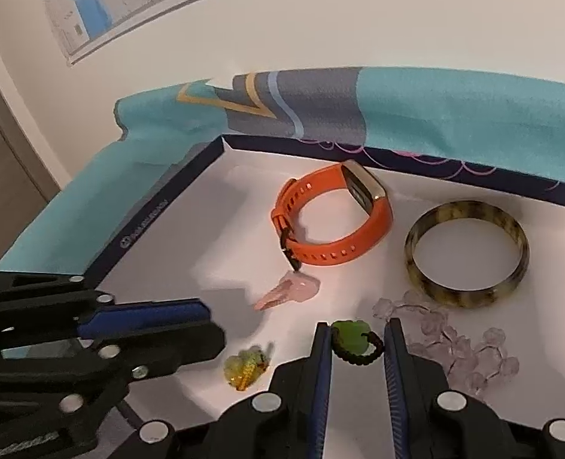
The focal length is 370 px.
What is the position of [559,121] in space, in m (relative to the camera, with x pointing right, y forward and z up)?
(0.169, 0.174, 0.072)

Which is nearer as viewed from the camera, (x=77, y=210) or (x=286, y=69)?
(x=286, y=69)

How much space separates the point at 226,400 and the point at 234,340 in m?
0.033

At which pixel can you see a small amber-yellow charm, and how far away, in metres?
(245, 367), 0.157 metres

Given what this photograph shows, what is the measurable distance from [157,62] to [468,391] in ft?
1.573

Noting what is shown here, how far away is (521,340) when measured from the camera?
0.405 ft

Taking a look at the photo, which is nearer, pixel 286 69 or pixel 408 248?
pixel 408 248

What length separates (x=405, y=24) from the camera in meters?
0.220

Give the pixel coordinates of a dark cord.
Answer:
(357, 359)

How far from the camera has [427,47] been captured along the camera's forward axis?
0.729ft

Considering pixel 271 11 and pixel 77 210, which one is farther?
pixel 77 210

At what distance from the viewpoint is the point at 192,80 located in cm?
40.8

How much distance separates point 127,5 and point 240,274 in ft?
1.311

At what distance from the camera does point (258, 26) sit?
0.985 feet

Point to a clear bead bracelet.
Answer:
[466,348]

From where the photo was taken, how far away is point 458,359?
126mm

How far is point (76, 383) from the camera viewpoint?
0.098 meters

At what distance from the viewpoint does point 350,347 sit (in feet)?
0.402

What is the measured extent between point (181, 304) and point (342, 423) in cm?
8.5

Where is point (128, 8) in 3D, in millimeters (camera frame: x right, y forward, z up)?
(-214, 383, 281)
